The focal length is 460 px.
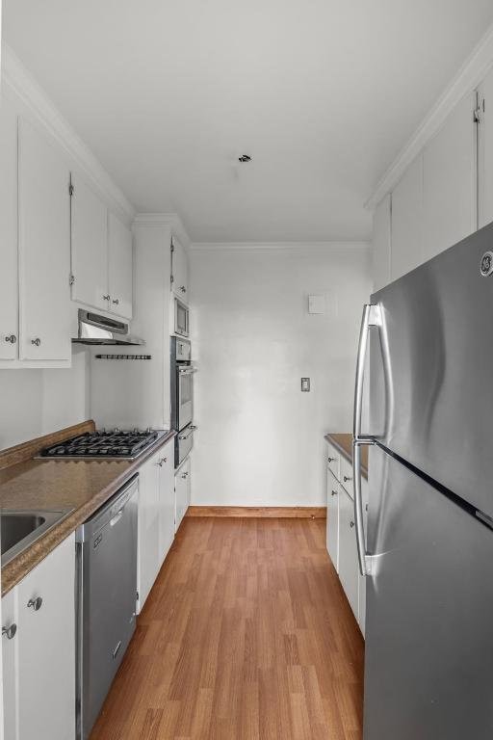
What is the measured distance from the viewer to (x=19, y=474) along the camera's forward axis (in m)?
2.01

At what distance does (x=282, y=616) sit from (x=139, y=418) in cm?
156

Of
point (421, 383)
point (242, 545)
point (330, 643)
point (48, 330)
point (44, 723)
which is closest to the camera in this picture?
point (421, 383)

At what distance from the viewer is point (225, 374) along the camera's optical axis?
415 cm

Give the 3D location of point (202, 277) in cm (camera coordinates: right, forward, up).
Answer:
(-40, 414, 84)

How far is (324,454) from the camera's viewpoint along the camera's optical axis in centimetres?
409

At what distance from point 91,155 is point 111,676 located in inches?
94.4

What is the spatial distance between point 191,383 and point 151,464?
142 cm

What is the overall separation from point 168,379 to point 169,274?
2.46ft

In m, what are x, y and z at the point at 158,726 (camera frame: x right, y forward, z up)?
(-0.34, 1.75, -1.37)

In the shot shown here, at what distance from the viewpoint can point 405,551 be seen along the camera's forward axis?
3.46 feet

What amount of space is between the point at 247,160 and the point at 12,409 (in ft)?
5.71

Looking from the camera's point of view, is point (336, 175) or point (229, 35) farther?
point (336, 175)

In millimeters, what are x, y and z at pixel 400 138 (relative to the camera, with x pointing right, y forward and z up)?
(734, 2186, 1106)

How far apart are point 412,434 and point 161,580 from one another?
7.94 ft

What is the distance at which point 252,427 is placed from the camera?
13.6 feet

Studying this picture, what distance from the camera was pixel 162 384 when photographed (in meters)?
3.24

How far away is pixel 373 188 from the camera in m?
2.81

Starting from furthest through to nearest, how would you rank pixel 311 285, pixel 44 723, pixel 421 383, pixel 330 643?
pixel 311 285
pixel 330 643
pixel 44 723
pixel 421 383

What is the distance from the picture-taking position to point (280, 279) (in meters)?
4.12

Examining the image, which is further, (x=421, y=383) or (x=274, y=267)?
(x=274, y=267)

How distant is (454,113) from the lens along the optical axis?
1806mm

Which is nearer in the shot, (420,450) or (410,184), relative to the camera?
(420,450)
